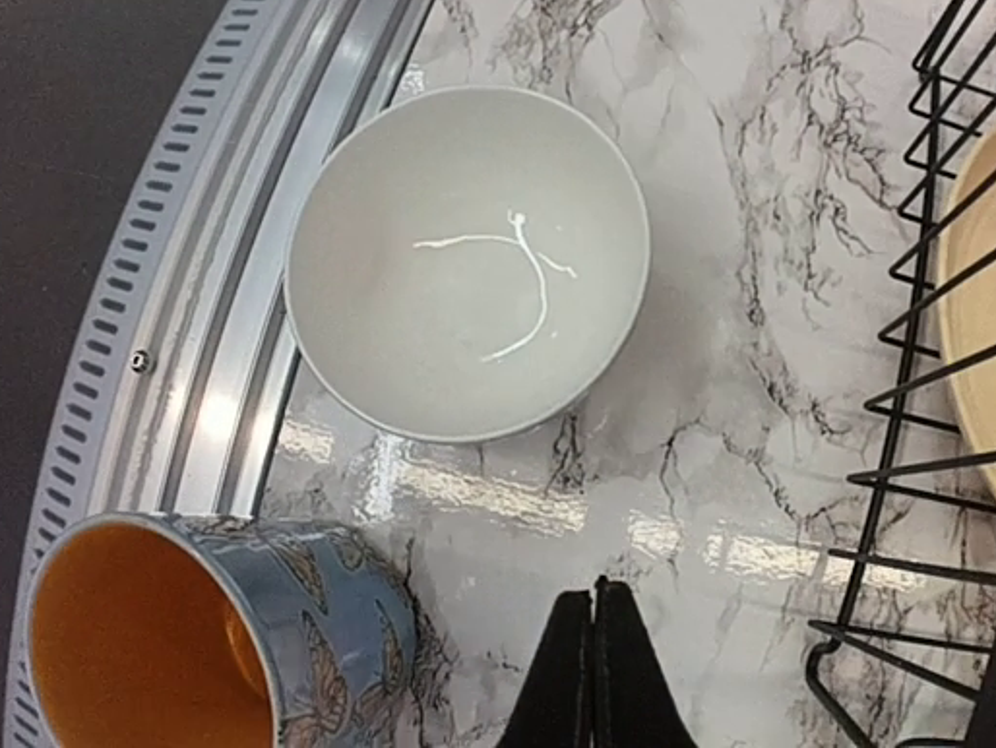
Operator: If the patterned mug were nudged away from the picture's centre line, which way would it travel, right or left?
Robot: left
Operator: Which side border of the image, left or right, has less space between it and the patterned mug?
Robot: left
